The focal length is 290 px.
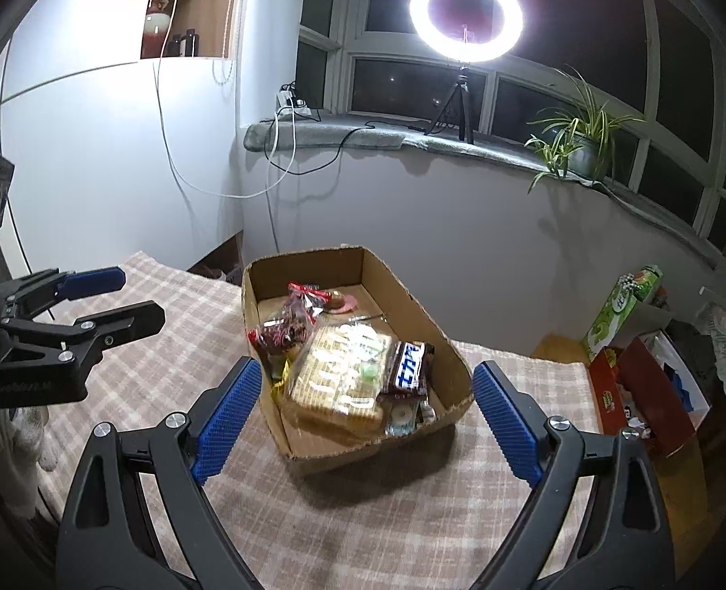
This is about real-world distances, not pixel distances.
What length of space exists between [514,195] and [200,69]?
0.770 m

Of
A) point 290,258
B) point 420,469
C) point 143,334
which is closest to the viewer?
point 143,334

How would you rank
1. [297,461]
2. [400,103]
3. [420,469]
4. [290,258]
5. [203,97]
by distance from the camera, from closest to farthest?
1. [297,461]
2. [420,469]
3. [290,258]
4. [203,97]
5. [400,103]

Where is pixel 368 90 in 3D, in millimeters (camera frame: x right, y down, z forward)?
(23, -974, 1127)

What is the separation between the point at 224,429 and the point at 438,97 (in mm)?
1418

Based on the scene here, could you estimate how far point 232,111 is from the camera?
1.920ft

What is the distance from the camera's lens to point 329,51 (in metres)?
0.961

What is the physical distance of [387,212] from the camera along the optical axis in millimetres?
659

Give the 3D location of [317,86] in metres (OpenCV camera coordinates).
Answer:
(-0.208, -0.938, 1.046)

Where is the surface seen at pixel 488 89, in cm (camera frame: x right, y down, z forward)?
(55.4, -90.0, 94.4)

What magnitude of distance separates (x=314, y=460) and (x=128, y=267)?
1.589 feet

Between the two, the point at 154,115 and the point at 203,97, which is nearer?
the point at 154,115

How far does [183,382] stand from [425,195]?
0.579 meters

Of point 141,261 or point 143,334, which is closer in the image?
point 143,334

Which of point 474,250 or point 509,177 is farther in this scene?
point 474,250

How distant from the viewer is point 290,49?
660mm

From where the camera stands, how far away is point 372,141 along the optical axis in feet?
1.862

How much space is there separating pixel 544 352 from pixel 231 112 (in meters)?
1.062

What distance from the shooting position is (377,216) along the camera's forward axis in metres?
0.671

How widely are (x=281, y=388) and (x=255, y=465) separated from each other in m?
0.075

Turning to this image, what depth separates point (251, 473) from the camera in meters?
0.196

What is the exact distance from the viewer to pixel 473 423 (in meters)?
0.252

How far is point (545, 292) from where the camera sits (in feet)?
2.108
